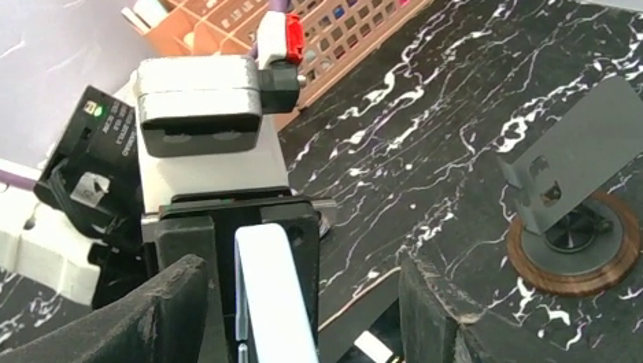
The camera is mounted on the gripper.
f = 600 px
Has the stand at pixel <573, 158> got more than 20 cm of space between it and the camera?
Yes.

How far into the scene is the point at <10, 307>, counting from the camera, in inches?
I'd say 27.2 in.

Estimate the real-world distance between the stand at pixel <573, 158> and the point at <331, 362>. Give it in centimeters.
About 23.0 cm.

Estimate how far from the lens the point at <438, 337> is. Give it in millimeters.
The depth is 93 mm.

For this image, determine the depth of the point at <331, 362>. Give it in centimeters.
Close to 45.3 cm.

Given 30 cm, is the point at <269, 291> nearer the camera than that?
Yes.

